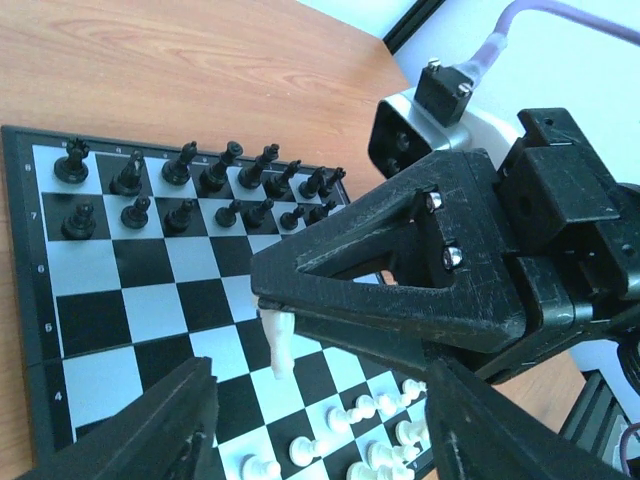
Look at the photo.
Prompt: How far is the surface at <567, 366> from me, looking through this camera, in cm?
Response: 57.7

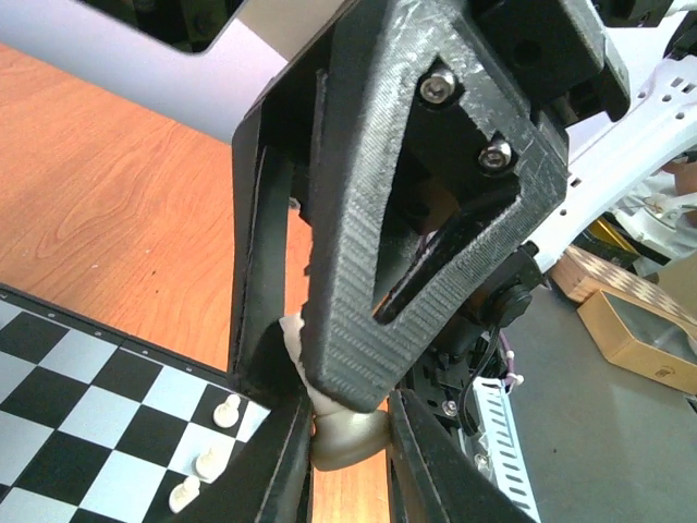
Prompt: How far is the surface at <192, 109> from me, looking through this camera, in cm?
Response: 64.4

